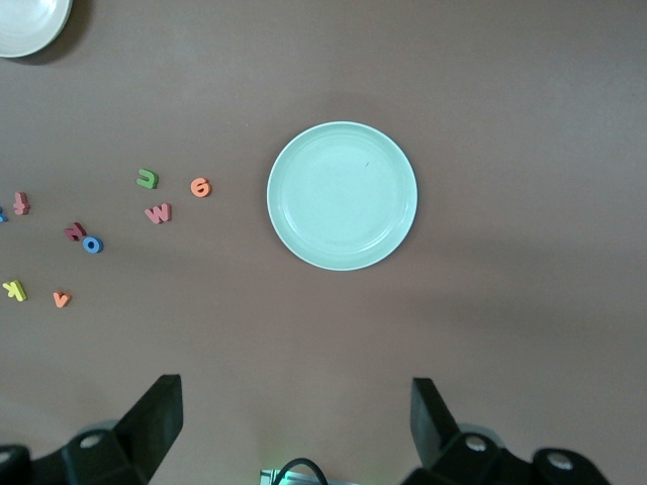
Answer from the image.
In the gripper's frame of reference, is the blue plate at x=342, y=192 up or down from the jaws' axis, and how much? Use a full sentence.
In the gripper's frame, the blue plate sits relative to its pointing line, up or down, at 8.6 cm up.

gripper pushed 30 cm where it points... still short of the blue plate? (yes/no)
yes

If you want to line up with the blue plate, is it a left or a right move? Use a full sentence.
To reach the blue plate, the hand has to go right.

